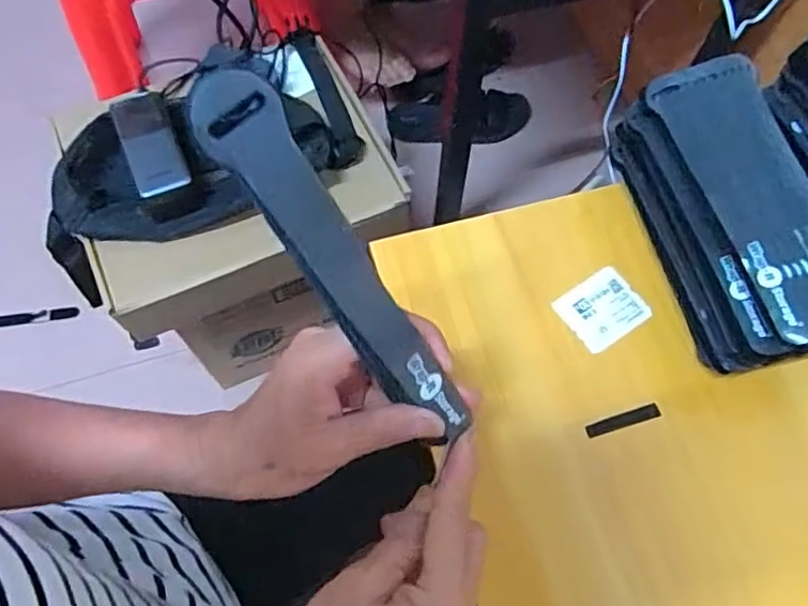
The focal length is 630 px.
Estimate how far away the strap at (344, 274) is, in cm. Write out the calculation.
Opposite edges: (223, 65), (449, 441)
Physical span ≈ 16.7 cm
Span in the image = √((449 - 223)² + (441 - 65)²) = 439 px
Depth = focal length · physical span / span in the image = 630 · 16.7 / 439 = 24.0 cm
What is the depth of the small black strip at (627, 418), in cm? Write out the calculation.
Opposite edges: (586, 433), (659, 409)
Physical span ≈ 5.3 cm
Span in the image = √((659 - 586)² + (433 - 409)²) = 77 px
Depth = focal length · physical span / span in the image = 630 · 5.3 / 77 = 43.4 cm
